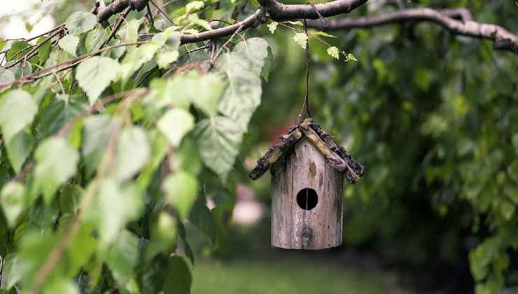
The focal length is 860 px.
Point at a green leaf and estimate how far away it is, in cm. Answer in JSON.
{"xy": [243, 80], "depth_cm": 87.2}
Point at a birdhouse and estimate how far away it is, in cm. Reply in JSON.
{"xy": [306, 187], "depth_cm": 115.5}
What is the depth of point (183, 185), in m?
0.75
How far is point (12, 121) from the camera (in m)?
0.85
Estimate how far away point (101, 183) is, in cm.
75.0
